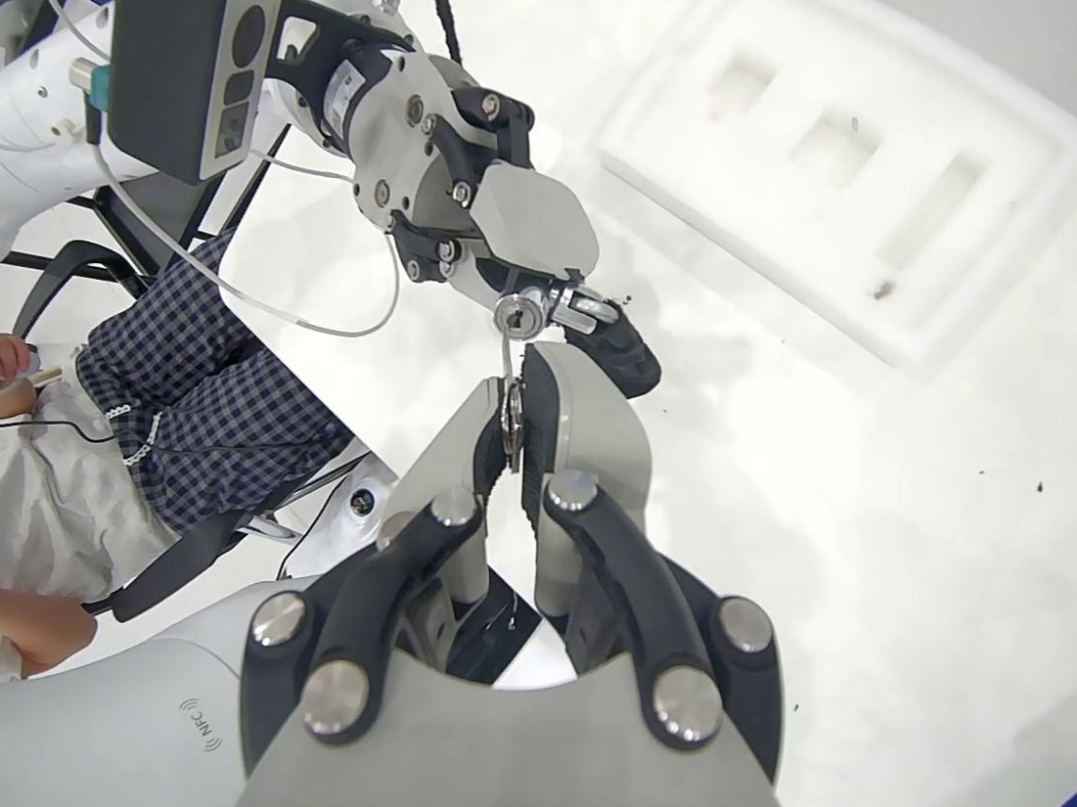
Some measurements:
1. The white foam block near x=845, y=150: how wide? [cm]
21.9 cm
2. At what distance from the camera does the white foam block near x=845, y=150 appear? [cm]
34.5 cm
